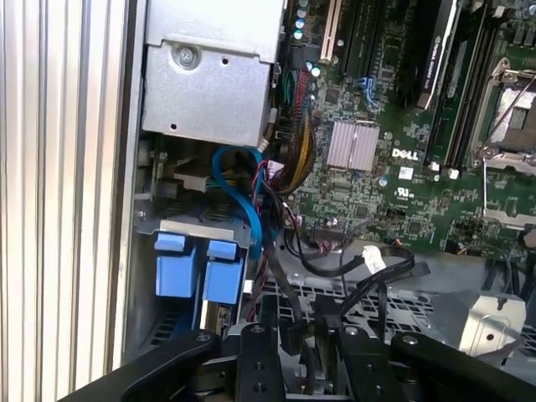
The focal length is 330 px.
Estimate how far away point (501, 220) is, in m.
0.300
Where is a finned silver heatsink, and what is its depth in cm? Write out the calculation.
Location: (354, 140)
Endpoints: (349, 168), (357, 123)
Size in pixels = √((357 − 349)² + (168 − 123)²) = 46 px
True size ≈ 4.3 cm
Depth = focal length × true size ÷ size in pixels = 330 × 4.3 ÷ 46 = 30.8 cm
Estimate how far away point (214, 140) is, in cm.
17.6
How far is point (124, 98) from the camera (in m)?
0.169
